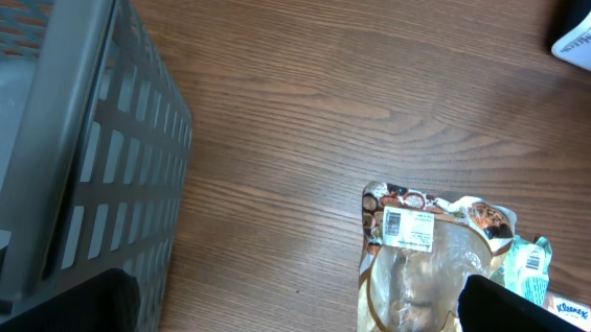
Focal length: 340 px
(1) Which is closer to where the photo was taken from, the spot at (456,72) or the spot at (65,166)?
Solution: spot at (65,166)
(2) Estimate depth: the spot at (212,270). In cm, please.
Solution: 36.6
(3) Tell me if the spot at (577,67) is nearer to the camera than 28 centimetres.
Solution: No.
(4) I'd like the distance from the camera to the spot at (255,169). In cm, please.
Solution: 37.7
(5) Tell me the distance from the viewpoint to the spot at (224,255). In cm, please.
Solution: 36.8
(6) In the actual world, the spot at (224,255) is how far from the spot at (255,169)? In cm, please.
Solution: 9.9
